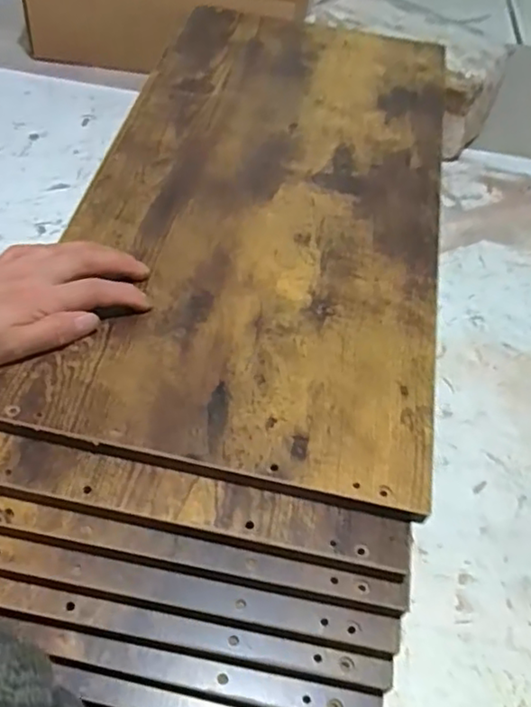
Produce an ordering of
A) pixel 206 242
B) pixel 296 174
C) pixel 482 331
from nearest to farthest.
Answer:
1. pixel 206 242
2. pixel 296 174
3. pixel 482 331

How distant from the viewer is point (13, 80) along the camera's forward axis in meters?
0.862

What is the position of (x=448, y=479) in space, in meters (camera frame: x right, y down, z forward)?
(0.147, 0.106, 0.521)

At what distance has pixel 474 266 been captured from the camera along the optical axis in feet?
2.357

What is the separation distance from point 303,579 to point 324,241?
0.268 metres

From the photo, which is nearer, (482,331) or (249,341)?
(249,341)

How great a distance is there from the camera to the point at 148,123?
595 millimetres

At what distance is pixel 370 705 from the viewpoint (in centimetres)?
33.3

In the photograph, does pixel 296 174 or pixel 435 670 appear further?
pixel 296 174

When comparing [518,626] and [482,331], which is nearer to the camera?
[518,626]

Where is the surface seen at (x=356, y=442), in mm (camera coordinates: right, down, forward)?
(53, 56, 383)

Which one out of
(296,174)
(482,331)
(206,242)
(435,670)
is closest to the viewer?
(435,670)

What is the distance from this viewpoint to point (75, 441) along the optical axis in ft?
1.183

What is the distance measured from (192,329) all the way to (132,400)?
7.2 centimetres

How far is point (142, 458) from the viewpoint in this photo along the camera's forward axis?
363mm

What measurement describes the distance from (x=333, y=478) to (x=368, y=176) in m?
0.306

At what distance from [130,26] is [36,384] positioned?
78.1 cm

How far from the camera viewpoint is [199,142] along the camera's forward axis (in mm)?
584

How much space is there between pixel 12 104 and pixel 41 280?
0.510 m

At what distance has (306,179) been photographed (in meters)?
0.563

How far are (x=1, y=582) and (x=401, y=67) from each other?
2.006 feet

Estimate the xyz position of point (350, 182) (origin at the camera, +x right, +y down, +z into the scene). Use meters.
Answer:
(0.066, -0.134, 0.564)

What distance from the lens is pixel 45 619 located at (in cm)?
33.3
